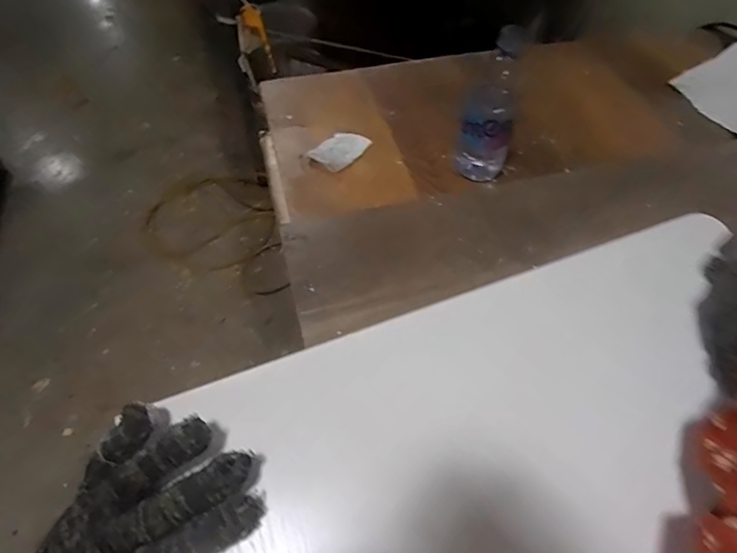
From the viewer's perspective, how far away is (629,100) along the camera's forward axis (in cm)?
71.0

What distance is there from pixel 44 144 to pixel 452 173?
5.679ft

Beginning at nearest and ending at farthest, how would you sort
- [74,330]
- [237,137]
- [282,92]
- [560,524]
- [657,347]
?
[560,524] → [657,347] → [282,92] → [74,330] → [237,137]

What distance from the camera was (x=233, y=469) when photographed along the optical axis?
0.256 m

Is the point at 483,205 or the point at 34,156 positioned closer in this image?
the point at 483,205

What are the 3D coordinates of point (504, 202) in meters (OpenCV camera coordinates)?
(0.182, -0.099, 0.568)

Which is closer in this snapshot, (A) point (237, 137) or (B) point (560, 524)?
(B) point (560, 524)

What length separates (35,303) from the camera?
1.489m

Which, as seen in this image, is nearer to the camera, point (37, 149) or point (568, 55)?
point (568, 55)

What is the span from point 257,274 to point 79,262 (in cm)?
62.8

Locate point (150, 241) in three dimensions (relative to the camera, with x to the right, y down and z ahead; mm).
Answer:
(-768, -124, 1587)

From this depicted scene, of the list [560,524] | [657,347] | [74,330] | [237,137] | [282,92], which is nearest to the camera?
[560,524]

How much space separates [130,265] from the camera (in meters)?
1.568

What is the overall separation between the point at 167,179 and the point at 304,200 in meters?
1.315

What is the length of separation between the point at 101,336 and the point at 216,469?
1318mm

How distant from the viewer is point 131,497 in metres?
0.255

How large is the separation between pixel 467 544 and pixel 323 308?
0.889 feet

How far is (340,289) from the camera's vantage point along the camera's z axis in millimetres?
495

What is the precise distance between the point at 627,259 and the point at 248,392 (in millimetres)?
323

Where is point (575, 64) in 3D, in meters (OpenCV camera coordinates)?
(0.352, -0.359, 0.720)

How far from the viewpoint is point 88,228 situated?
1.597m

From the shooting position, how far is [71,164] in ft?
5.642

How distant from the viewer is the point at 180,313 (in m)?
1.414
